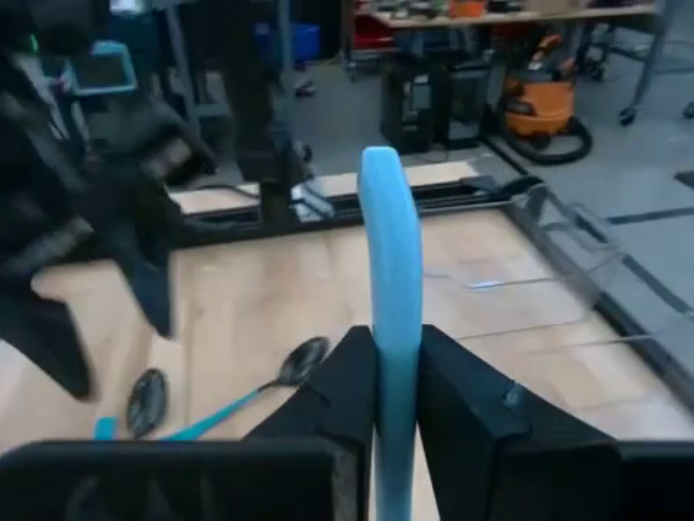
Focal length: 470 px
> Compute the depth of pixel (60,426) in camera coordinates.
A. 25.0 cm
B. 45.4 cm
B
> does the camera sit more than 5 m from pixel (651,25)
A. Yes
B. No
B
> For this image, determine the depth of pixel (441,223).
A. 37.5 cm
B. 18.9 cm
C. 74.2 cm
C
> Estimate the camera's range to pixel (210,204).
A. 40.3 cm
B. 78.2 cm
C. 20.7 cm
B
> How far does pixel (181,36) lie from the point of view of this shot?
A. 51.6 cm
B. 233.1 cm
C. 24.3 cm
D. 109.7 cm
B
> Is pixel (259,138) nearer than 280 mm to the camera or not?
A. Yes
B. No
B
